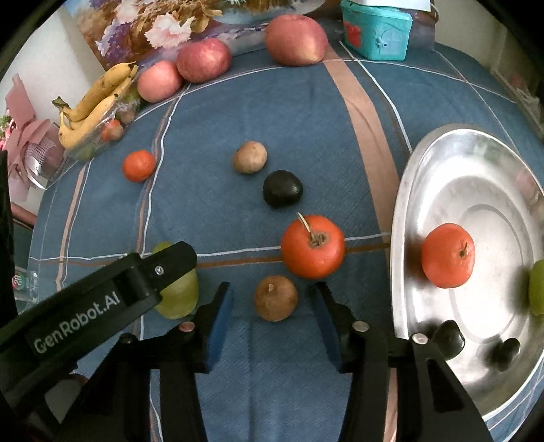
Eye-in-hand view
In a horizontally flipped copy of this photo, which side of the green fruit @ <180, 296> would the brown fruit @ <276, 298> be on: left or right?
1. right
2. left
2

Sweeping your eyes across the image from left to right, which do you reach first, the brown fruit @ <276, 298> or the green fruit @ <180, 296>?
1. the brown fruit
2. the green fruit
2

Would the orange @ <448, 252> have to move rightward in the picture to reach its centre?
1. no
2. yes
1

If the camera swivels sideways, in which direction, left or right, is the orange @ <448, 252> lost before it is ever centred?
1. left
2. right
1

